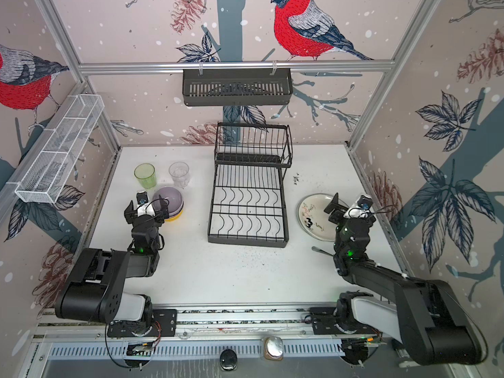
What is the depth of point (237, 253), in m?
0.89
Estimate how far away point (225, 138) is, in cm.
125.6
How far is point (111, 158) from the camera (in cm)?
125.5
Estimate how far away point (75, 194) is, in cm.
95.5
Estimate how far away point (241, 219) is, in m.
0.95
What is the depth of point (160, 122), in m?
1.19
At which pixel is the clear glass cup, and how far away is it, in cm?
(179, 172), 109.1 cm
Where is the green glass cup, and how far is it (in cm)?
(145, 173), 101.9 cm
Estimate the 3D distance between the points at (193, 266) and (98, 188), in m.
0.59
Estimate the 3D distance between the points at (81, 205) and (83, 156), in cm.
20.0
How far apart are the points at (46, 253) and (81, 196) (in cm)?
24.9
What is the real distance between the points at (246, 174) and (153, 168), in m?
0.40
